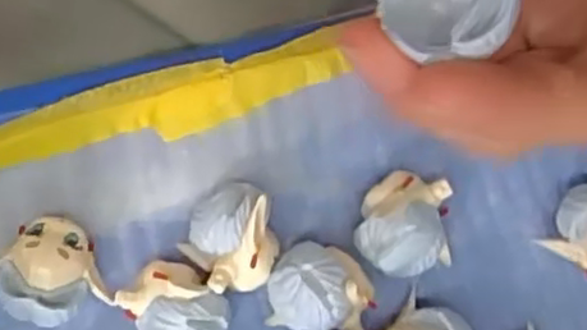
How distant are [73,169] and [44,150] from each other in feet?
0.033

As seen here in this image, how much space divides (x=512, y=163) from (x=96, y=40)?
0.635ft

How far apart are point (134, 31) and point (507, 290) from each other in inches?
7.60

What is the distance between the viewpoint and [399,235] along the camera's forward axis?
0.224 m

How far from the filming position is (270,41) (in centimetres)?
22.6

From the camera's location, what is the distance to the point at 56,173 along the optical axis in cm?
23.1

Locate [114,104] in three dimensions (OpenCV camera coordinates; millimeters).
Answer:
(-49, -16, 222)

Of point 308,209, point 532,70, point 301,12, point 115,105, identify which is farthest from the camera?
point 301,12

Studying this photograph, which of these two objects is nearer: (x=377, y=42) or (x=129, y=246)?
(x=377, y=42)

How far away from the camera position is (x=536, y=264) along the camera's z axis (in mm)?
246

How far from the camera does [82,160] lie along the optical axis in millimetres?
231

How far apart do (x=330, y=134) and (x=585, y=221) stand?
7.3 centimetres

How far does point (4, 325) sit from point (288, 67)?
107 millimetres

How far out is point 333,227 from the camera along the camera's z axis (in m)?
0.246

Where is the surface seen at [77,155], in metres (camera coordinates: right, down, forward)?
(-0.061, -0.003, 0.230)

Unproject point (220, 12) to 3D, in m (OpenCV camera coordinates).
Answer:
(-0.029, -0.062, 0.330)

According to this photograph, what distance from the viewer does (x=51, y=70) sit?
0.371 metres

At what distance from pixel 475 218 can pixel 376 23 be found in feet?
0.364

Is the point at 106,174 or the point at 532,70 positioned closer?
the point at 532,70

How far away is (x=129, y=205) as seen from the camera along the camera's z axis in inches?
9.36

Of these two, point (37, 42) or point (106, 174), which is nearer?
point (106, 174)

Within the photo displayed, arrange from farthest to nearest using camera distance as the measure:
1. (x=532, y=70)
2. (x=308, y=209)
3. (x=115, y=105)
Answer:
(x=308, y=209) → (x=115, y=105) → (x=532, y=70)

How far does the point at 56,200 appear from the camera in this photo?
0.233 metres
